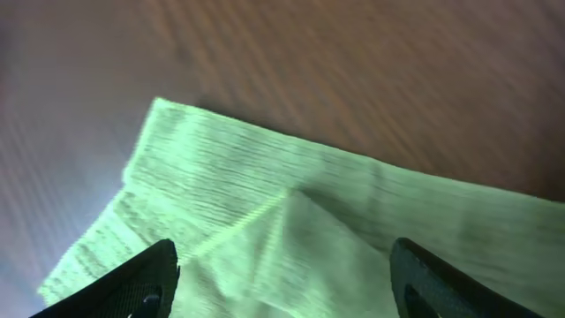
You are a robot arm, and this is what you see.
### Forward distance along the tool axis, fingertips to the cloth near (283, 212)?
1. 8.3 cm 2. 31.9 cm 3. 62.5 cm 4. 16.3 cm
1

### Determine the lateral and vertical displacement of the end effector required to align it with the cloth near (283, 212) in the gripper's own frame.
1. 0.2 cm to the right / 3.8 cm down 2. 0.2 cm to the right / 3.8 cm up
1

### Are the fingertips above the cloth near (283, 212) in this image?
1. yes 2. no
2

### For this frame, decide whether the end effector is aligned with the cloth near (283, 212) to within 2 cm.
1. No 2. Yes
1

